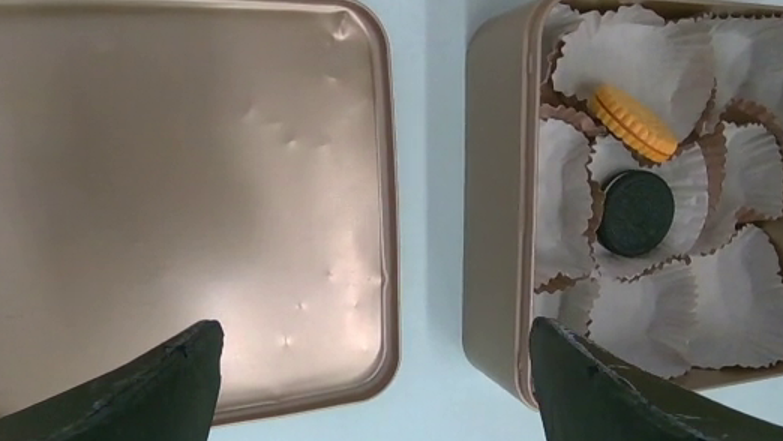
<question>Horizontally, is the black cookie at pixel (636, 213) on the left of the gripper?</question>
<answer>No.</answer>
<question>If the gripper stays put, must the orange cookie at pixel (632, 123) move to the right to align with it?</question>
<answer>No.</answer>
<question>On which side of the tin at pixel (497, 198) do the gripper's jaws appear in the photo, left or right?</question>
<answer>Left.</answer>
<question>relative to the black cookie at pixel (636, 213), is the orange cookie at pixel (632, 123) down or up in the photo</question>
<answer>Up.</answer>
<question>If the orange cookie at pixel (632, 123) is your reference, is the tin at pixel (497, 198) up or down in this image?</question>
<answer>Down.</answer>
